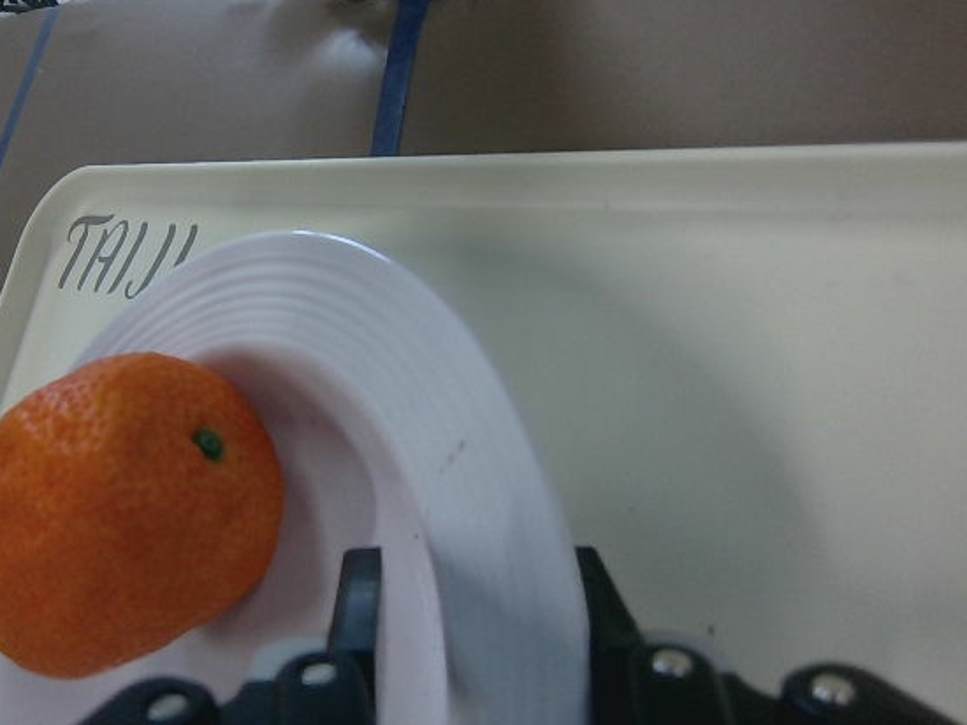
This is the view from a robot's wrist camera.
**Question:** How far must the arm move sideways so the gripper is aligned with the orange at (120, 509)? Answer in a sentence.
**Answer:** I need to move sideways to line up with the orange at (120, 509), and the move is 7.3 centimeters to the left.

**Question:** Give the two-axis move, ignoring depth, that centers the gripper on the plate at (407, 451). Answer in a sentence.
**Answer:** Depth aside, aligning with the plate at (407, 451) needs a move of 1.2 centimeters to the left and 3.2 centimeters up.

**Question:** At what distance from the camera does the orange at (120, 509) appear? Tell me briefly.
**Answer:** The depth of the orange at (120, 509) is 17.1 centimeters.

